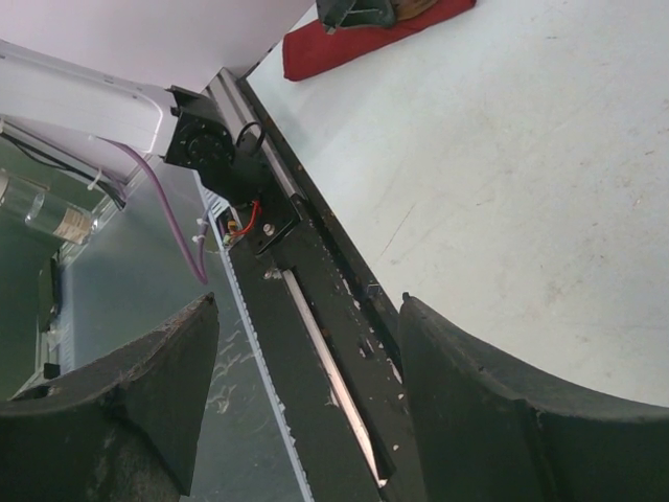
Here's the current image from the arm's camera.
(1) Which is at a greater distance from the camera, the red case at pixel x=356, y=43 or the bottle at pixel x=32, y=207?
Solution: bottle
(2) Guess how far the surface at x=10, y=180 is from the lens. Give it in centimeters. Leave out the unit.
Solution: 73
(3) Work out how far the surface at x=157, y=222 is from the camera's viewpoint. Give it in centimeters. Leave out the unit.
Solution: 71
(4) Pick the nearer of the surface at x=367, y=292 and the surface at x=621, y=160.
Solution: surface at x=621, y=160
